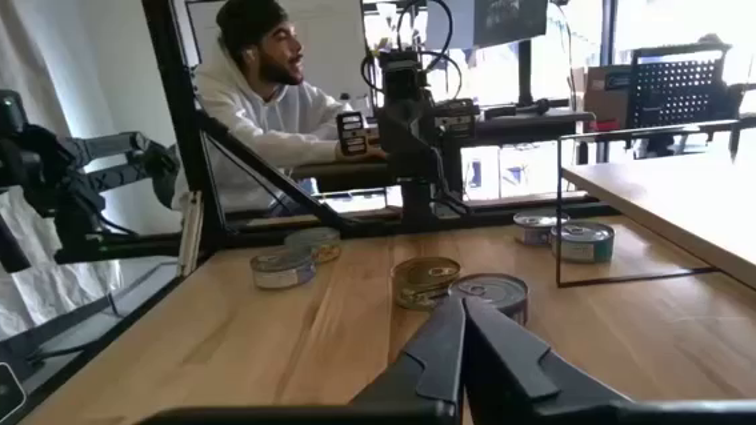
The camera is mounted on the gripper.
**Question:** Would someone who claims the silver-lidded tin near (502, 288) lies right of the image centre be mistaken?
A: yes
B: no
**Answer:** B

**Question:** Does the right side of the frame lie nearer to the silver-lidded tin near (502, 288) than the left side does?
A: no
B: yes
**Answer:** B

